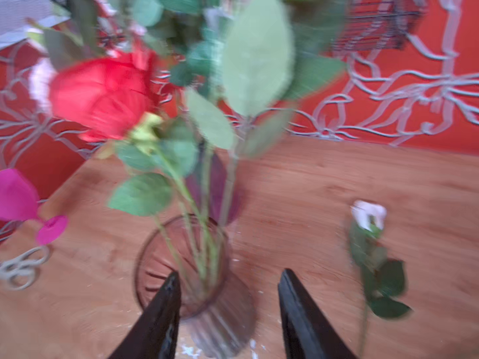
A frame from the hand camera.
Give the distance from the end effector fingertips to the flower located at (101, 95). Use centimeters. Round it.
Looks like 13 cm.
